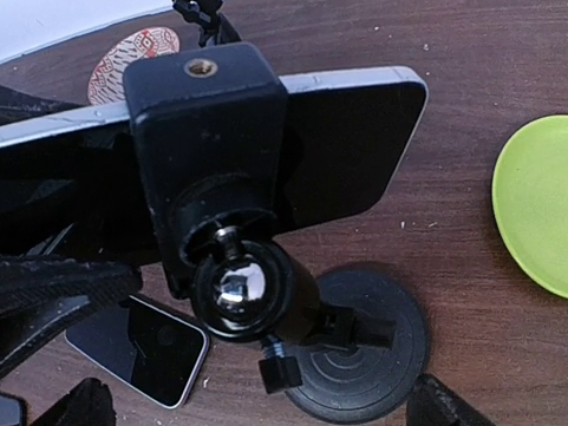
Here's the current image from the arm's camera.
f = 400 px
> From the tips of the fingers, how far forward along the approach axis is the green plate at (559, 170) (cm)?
Approximately 17.6 centimetres.
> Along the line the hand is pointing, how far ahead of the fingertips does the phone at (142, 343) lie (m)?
Approximately 0.172 metres.
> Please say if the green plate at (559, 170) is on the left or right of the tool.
Right.
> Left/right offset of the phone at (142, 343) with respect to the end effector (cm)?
Left 9.5 centimetres.
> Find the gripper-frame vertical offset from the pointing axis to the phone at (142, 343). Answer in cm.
Down 16.0 centimetres.
